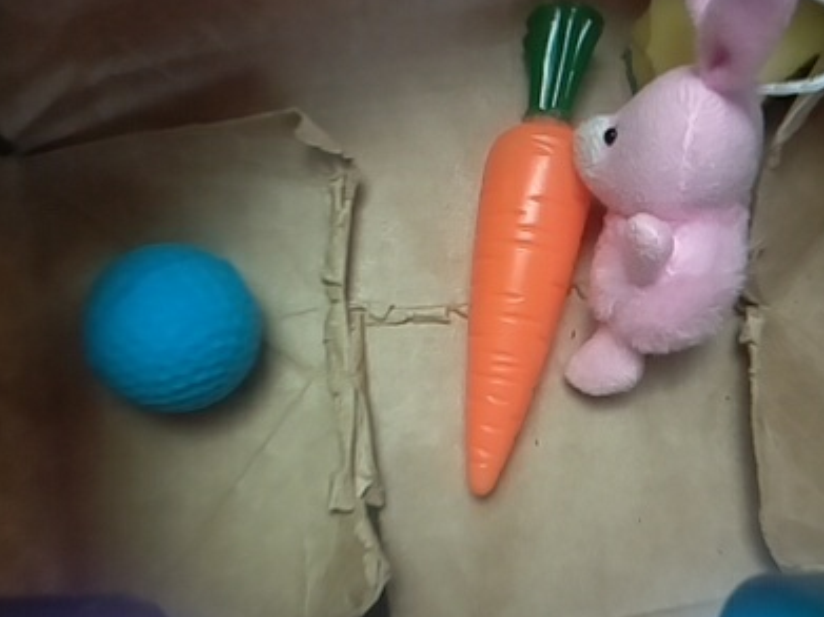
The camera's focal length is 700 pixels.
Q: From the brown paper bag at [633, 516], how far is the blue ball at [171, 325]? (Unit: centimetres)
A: ~12.8 centimetres
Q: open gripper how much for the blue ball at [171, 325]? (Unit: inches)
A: ~1.6 inches
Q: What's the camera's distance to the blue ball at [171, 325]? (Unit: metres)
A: ~0.156 metres
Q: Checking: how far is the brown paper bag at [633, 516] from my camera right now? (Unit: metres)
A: ~0.190 metres
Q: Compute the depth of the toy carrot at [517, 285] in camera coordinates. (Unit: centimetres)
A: ~17.4 centimetres
